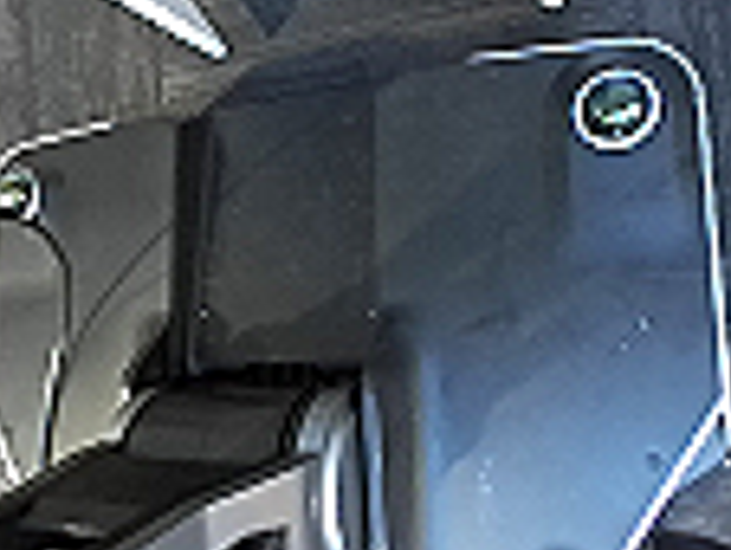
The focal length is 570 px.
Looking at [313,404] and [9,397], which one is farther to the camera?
[9,397]

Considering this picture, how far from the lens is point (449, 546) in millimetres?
401

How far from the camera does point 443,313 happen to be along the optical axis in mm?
420

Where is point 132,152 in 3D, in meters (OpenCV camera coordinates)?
(-0.218, -0.115, 0.537)

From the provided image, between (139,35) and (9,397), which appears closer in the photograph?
(9,397)

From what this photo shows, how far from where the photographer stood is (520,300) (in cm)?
40.2

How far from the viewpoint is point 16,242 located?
573mm

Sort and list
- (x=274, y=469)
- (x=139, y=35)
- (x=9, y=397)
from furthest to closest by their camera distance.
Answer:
(x=139, y=35)
(x=9, y=397)
(x=274, y=469)

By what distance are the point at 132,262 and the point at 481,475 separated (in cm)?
35.6

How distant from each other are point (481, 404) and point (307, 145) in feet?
0.912

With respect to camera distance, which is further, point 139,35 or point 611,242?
point 139,35

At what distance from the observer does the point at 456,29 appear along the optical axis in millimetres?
700

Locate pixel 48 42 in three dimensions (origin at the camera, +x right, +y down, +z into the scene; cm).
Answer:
(-49.6, -36.5, 90.1)

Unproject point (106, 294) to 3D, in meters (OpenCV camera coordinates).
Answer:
(-0.239, 0.018, 0.529)

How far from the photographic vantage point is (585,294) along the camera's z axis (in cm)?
38.8

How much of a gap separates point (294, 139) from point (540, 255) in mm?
255

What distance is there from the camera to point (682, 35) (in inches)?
24.41

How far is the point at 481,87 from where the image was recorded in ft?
1.407

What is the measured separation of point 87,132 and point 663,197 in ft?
1.687

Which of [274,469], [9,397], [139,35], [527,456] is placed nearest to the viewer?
[274,469]

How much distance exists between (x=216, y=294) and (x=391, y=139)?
0.212 metres

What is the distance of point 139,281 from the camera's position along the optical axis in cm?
51.8

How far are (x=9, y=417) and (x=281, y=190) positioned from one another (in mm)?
347
